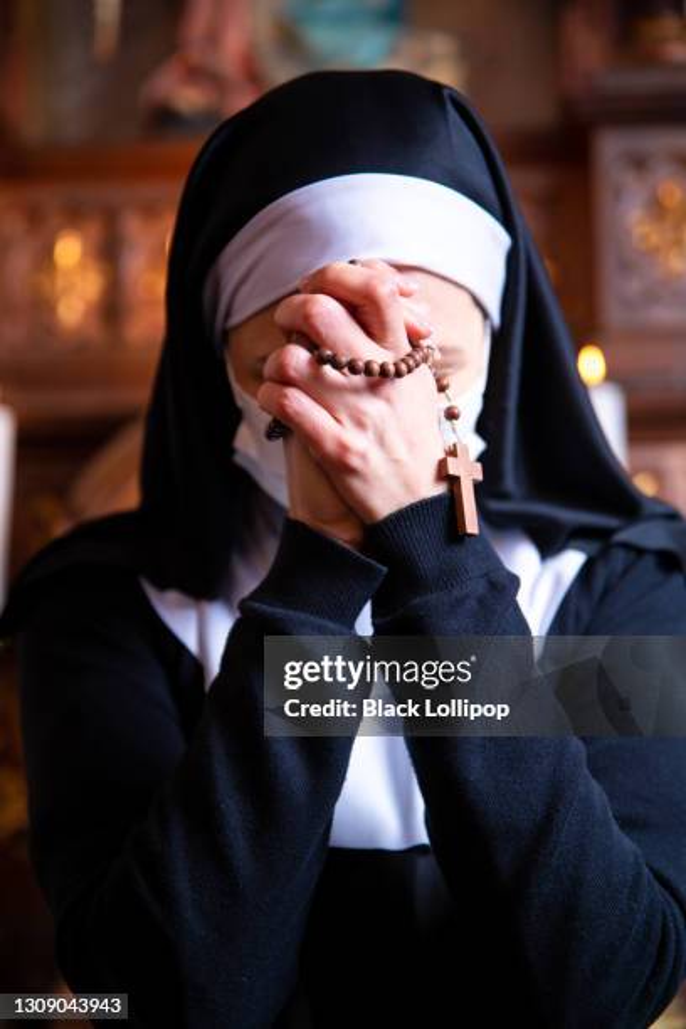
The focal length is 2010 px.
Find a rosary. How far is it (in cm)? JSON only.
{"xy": [401, 369], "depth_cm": 97.6}
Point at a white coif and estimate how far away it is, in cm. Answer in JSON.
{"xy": [357, 232], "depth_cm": 108.1}
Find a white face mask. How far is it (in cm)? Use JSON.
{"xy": [273, 449], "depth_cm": 111.4}
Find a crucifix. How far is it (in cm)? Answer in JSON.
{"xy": [463, 485], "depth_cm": 97.9}
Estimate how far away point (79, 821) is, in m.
1.041
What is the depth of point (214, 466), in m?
1.176
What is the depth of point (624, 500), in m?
1.183
